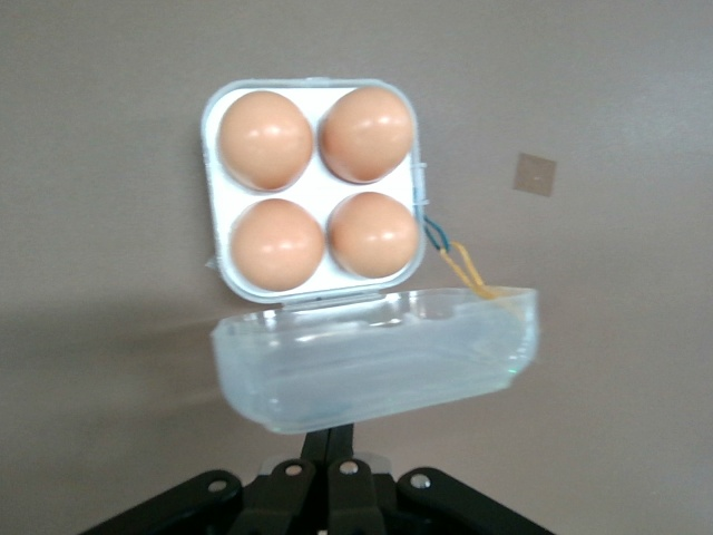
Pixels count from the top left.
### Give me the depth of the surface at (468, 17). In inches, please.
Its depth is about 9.7 in.

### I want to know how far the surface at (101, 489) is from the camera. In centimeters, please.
Roughly 22.2 cm.

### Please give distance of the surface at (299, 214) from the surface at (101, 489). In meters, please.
~0.178 m

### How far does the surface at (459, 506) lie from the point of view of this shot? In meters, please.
That's 0.099 m.

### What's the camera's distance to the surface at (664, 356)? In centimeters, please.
32.1 cm.

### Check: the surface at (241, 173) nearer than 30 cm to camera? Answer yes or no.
yes

